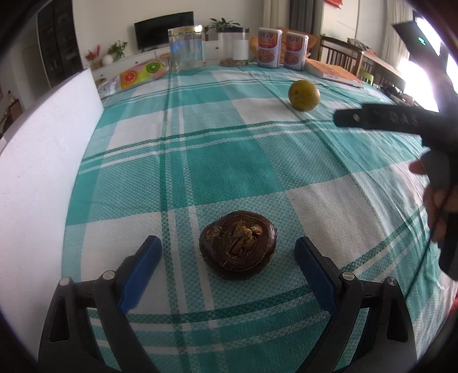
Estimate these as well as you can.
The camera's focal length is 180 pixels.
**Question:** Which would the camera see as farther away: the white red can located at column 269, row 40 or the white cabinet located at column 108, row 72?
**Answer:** the white cabinet

